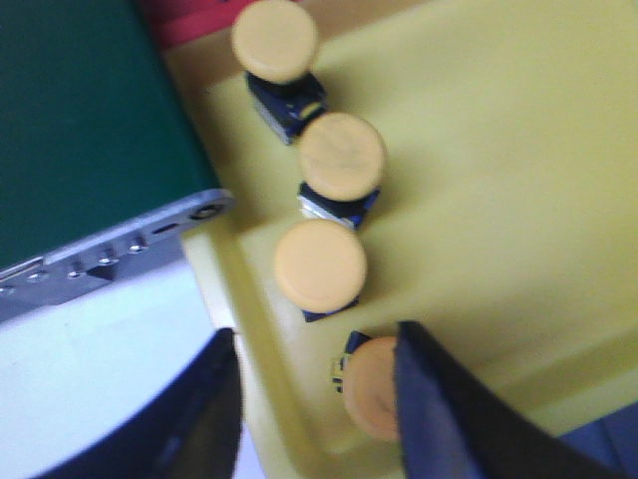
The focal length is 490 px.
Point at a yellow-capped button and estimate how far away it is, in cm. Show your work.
Position in the image: (275, 37)
Edges: (232, 41), (317, 41)
Apparent span = 317 - 232 = 85 px
True span ≈ 3.7 cm
Distance from the camera = focal length · true span / apparent span = 490 · 3.7 / 85 = 21.3 cm
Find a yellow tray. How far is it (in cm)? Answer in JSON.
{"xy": [499, 234], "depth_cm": 27.9}
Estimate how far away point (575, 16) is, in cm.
30.8
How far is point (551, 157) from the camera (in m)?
0.288
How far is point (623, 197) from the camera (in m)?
0.283
